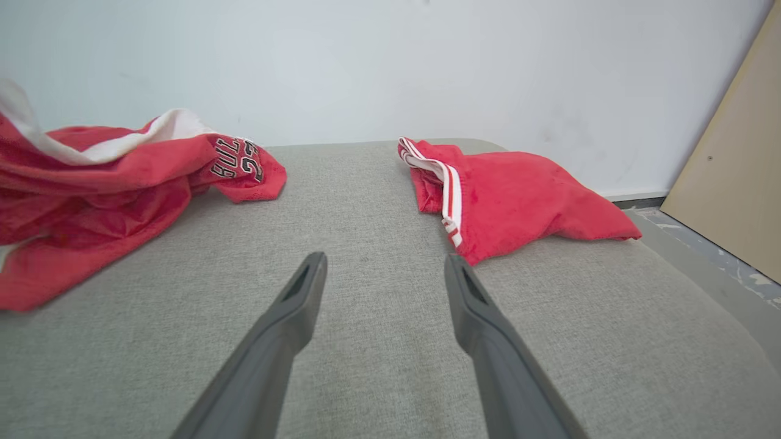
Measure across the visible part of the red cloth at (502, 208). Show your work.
True size ~ 20.7 cm
Opposite edges: (417, 198), (634, 225)
Apparent size = sqrt((634 - 417)**2 + (225 - 198)**2) = 219 px
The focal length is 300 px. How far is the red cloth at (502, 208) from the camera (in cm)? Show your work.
Distance = focal length * true size / apparent size = 300 * 20.7 / 219 = 28.4 cm
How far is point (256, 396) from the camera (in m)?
0.062
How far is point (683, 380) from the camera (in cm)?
17.8
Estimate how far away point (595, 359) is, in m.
0.184
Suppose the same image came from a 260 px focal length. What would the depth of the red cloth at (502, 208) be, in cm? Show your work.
Distance = focal length * true size / apparent size = 260 * 20.7 / 219 = 24.6 cm
